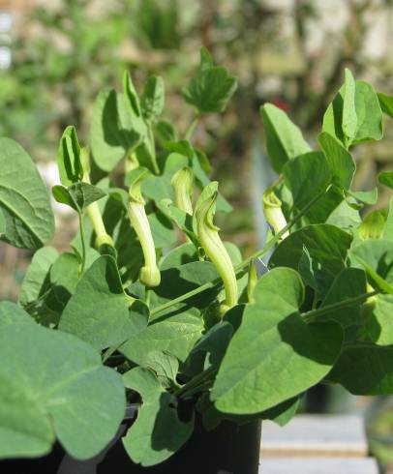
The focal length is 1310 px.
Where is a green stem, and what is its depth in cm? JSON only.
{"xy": [244, 261], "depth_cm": 43.1}
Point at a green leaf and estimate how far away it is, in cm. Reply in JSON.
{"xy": [275, 349], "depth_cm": 37.8}
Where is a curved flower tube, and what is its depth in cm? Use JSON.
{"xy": [215, 245], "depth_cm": 41.6}
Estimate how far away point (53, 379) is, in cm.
35.4
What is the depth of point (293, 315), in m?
0.384
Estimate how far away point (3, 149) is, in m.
0.447
